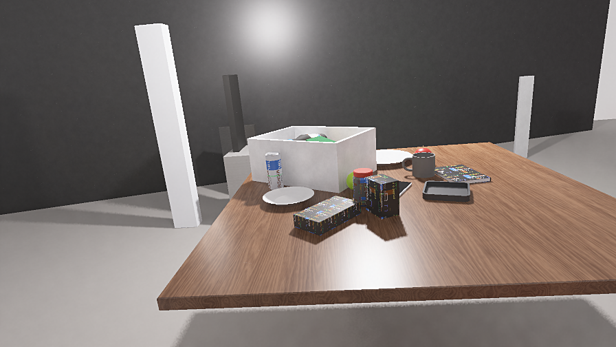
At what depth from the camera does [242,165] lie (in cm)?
258.8

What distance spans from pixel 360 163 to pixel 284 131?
40.3 cm

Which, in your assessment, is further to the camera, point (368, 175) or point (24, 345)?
point (24, 345)

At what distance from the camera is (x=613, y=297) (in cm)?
161.7

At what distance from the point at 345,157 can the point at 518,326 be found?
106.4 centimetres

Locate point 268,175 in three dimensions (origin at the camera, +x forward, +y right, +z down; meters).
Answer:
(1.266, -0.141, 0.009)

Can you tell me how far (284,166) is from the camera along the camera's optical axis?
1.303 metres

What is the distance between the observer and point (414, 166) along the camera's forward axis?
129.2cm

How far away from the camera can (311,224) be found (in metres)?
0.910

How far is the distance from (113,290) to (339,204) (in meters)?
1.663

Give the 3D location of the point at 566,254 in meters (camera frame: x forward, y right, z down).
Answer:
(0.724, 0.527, 0.164)

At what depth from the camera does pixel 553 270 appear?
0.676 metres

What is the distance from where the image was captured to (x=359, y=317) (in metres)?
1.623

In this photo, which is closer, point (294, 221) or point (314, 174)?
point (294, 221)

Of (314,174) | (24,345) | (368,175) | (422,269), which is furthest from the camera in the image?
(24,345)

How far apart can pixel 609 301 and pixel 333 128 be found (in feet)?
4.798

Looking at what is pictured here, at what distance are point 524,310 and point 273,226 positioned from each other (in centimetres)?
130.1

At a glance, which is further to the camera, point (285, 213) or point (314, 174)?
point (314, 174)

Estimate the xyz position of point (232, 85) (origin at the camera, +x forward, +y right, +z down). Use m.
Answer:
(2.627, -0.556, -0.652)

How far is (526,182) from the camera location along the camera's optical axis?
1149mm

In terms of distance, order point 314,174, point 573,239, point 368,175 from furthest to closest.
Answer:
point 314,174 → point 368,175 → point 573,239

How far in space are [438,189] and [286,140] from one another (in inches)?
21.15

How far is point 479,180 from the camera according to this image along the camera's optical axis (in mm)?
1182
